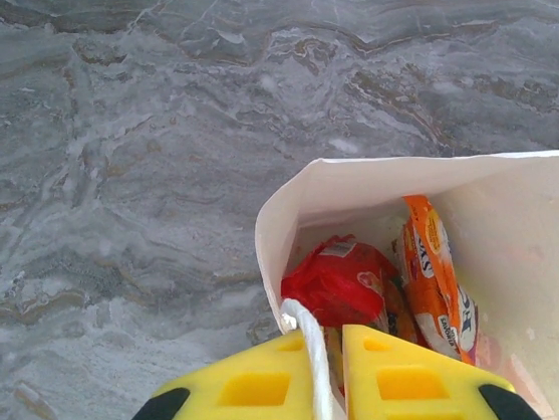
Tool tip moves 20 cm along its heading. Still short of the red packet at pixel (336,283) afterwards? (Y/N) N
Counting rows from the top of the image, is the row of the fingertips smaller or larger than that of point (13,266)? The row number is larger for the fingertips.
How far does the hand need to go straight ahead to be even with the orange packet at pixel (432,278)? 15.1 cm more.
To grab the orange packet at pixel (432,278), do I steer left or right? Looks like right.
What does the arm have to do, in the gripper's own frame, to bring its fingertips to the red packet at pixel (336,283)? The TCP reaches the red packet at pixel (336,283) after a tool-frame translation of 0.4 cm to the right, 10.7 cm down and 16.2 cm forward.
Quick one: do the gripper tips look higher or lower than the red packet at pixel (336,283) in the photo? In the photo, the gripper tips appear lower than the red packet at pixel (336,283).
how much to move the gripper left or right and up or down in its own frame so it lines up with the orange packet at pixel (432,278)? Move the gripper 6.9 cm to the right and 9.3 cm down.
